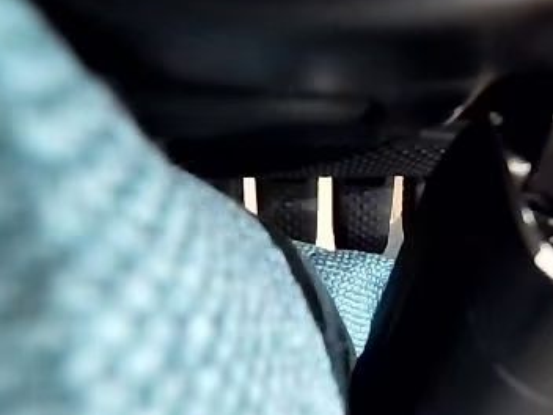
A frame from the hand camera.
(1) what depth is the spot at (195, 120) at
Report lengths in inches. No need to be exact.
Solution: 3 inches
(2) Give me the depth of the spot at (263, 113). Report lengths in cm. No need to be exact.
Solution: 7 centimetres
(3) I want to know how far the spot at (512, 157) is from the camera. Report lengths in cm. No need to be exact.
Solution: 6 centimetres
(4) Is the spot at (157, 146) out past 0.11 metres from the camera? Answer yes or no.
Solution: No
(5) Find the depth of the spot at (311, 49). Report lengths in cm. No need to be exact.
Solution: 6 centimetres
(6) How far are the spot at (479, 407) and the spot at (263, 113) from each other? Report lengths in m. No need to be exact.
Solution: 0.05 metres
